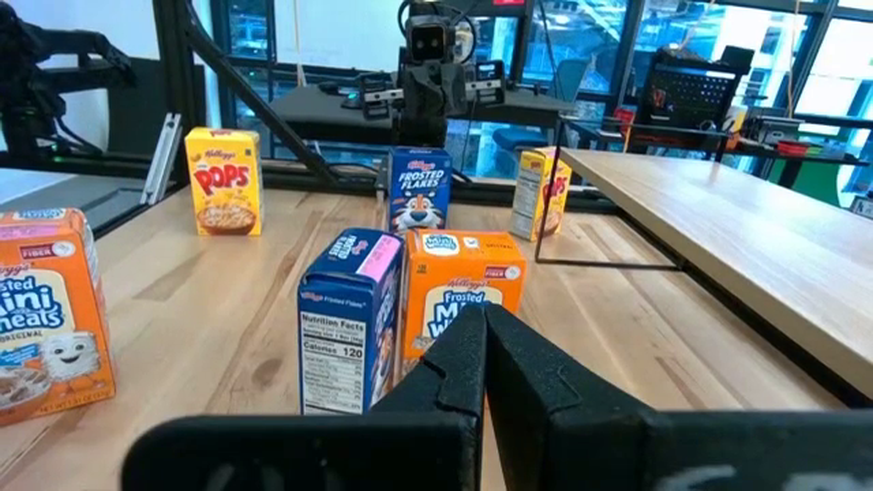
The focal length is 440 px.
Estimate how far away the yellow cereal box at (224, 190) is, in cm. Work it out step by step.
True span ≈ 12.4 cm
Endpoints: (224, 130), (224, 233)
Span in the image = 233 − 130 = 103 px
Distance = focal length × true span / span in the image = 440 × 12.4 / 103 = 53.0 cm
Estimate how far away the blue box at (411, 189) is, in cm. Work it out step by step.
True span ≈ 7.4 cm
Endpoints: (389, 189), (449, 190)
Span in the image = √((449 − 389)² + (190 − 189)²) = 60 px
Distance = focal length × true span / span in the image = 440 × 7.4 / 60 = 54.3 cm
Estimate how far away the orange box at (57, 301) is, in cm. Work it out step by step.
True span ≈ 12.8 cm
Endpoints: (57, 209), (57, 409)
Span in the image = 409 − 209 = 200 px
Distance = focal length × true span / span in the image = 440 × 12.8 / 200 = 28.2 cm
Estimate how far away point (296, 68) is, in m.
3.182
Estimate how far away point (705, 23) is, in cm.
341.1
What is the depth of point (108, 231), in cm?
52.5
